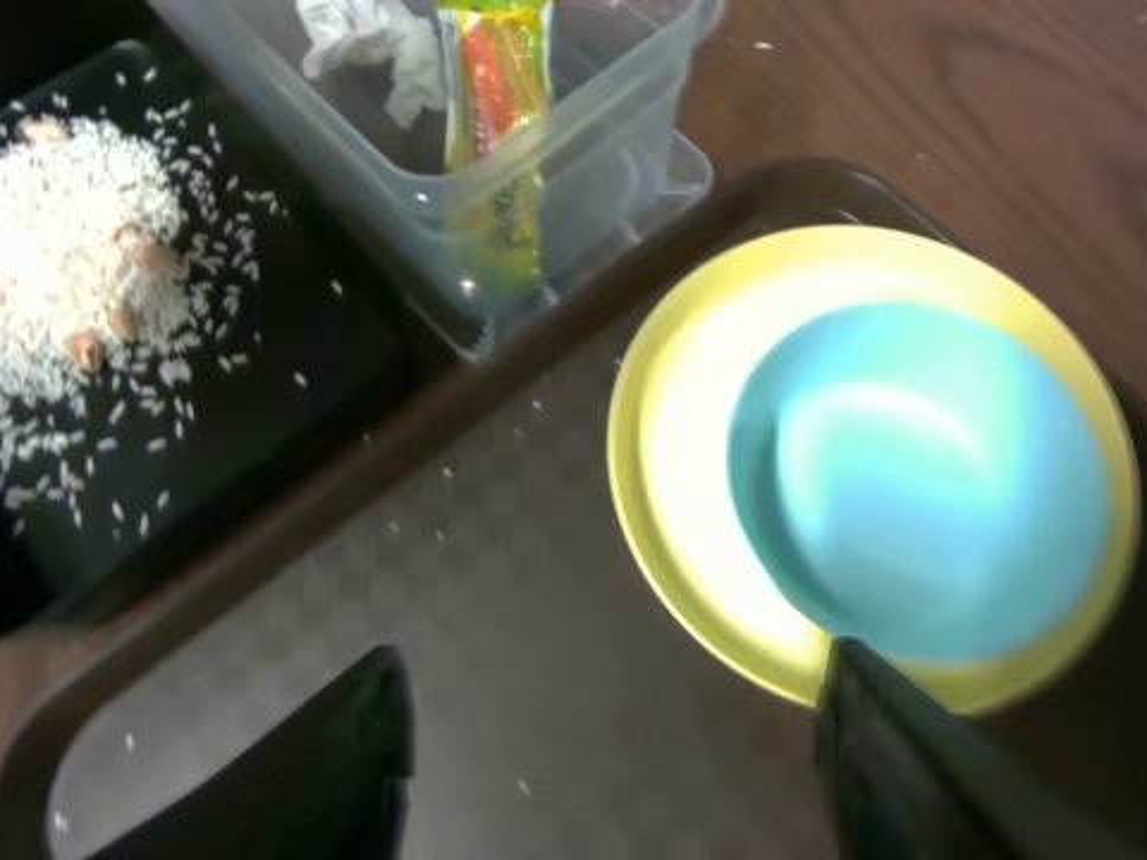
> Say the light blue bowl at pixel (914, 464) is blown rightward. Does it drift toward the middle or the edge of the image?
The edge.
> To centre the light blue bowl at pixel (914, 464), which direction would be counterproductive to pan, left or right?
Left.
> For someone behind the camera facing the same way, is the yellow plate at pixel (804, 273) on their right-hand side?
Yes.
